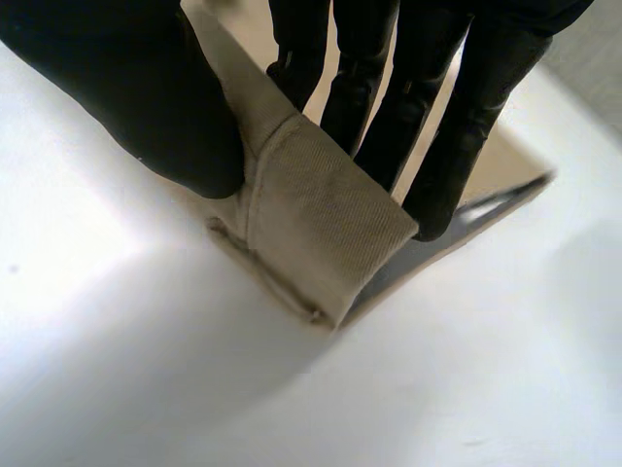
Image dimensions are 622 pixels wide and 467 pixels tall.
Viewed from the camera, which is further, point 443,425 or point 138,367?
point 443,425

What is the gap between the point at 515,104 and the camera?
0.47m

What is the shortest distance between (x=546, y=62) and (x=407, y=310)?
0.59 metres

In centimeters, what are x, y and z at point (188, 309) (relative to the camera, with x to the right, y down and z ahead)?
(-5.5, 3.6, 17.4)

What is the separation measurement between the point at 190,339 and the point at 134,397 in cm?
3.1

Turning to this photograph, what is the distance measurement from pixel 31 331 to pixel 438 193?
160mm

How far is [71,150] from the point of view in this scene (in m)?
0.20

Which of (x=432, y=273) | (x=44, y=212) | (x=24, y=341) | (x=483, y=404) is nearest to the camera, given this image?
(x=24, y=341)

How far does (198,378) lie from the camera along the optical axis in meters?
0.16

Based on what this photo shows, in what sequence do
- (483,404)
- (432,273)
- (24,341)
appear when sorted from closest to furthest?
(24,341)
(483,404)
(432,273)

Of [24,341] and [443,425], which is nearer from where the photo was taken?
[24,341]

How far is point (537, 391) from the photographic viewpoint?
230mm

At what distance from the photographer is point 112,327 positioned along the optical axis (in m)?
0.16

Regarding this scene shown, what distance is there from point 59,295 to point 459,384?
0.20 meters

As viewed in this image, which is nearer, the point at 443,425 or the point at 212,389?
the point at 212,389

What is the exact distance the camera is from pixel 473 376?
217 millimetres

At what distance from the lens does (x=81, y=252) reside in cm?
17.0

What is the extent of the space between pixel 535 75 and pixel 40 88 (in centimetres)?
63.5

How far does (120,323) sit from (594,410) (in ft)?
0.93

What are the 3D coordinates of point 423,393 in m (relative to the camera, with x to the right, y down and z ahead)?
(0.060, 0.085, 0.199)

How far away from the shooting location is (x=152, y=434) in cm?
14.5

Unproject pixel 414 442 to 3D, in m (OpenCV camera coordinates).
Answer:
(0.051, 0.102, 0.183)

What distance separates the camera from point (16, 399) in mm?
137
